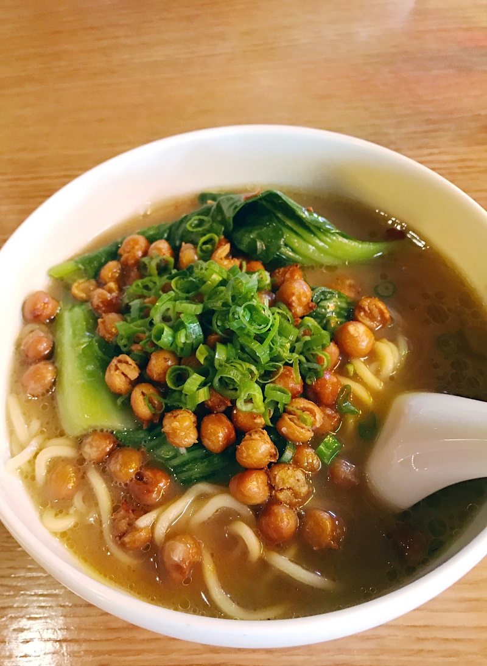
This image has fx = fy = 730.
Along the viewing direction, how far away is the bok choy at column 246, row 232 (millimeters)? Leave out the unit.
272
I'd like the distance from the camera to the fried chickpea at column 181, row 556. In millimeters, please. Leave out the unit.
219
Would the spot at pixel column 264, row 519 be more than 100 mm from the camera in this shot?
yep
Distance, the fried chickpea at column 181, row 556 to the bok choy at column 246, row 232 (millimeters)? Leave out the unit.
118
